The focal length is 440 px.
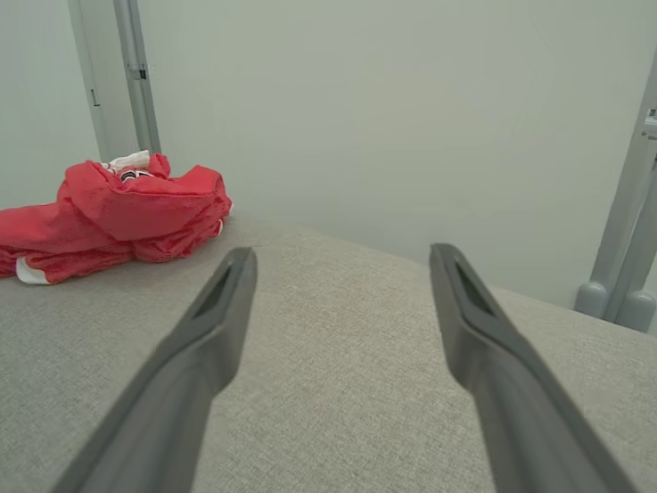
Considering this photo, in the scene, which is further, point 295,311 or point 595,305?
point 595,305

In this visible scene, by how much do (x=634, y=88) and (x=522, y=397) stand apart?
579 millimetres

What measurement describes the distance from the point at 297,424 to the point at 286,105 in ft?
1.974

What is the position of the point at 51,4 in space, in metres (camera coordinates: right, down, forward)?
(-0.482, -0.421, 0.724)

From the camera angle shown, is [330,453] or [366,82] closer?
[330,453]

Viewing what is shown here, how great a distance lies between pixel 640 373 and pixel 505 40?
417mm

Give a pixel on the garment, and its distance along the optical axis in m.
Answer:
[101,221], 0.365 m

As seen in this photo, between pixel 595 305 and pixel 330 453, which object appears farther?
pixel 595 305

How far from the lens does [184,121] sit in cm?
89.1

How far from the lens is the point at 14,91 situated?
2.315 feet

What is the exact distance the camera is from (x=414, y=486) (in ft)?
0.766

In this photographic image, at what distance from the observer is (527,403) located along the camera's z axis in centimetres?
7.1

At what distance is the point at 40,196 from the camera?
2.573 ft

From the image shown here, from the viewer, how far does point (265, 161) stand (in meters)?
0.823

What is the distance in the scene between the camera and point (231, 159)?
2.837ft

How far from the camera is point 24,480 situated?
0.239m

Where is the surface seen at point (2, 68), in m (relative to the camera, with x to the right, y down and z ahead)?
(-0.528, -0.288, 0.678)

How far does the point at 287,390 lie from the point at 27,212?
0.284 m
